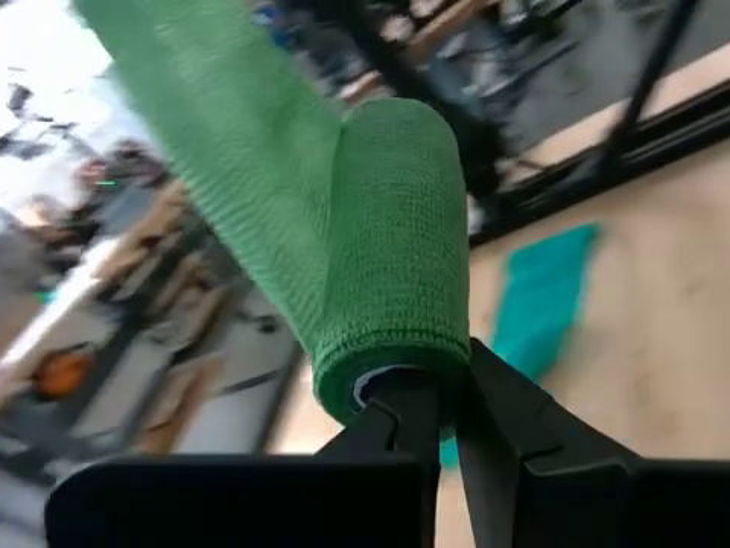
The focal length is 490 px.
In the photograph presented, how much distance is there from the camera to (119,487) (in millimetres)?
36

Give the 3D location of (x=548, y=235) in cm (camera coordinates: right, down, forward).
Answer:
(22.3, -4.7, 58.5)

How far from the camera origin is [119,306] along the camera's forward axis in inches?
102.66

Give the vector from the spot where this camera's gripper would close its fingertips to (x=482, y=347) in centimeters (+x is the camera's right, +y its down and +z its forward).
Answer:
(0.6, -0.5, -1.0)

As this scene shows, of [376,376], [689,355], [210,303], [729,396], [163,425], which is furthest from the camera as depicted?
[210,303]

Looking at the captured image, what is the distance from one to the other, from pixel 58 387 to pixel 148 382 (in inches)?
15.05

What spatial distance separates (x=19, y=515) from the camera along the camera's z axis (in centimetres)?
296.7

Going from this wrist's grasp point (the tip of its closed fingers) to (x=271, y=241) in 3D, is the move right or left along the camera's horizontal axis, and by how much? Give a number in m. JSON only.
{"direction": "left", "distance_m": 0.042}

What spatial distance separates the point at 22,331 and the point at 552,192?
2.019m

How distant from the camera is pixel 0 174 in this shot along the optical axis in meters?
3.907

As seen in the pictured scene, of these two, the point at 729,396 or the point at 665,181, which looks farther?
the point at 665,181

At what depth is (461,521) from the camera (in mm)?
413

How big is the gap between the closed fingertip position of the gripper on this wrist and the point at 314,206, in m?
0.054

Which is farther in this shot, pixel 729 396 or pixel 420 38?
pixel 420 38

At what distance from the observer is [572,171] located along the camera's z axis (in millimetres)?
605

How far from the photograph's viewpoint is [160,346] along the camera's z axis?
8.788 feet

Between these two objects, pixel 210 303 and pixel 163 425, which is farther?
pixel 210 303

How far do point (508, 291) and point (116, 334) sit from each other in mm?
2466

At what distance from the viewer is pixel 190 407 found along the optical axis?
2.119 meters

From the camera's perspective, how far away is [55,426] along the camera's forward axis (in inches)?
65.28

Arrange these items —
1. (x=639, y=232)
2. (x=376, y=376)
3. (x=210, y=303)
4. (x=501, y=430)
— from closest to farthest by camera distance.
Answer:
(x=501, y=430), (x=376, y=376), (x=639, y=232), (x=210, y=303)

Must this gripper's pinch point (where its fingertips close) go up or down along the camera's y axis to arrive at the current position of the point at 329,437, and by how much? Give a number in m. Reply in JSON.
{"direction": "down", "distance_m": 0.186}

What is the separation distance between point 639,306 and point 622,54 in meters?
2.563

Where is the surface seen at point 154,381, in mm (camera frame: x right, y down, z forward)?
(-1043, 534, 2517)

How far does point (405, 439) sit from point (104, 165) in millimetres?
4772

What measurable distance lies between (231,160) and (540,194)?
1.801 feet

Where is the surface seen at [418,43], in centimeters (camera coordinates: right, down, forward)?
(22.9, -96.8, 205.7)
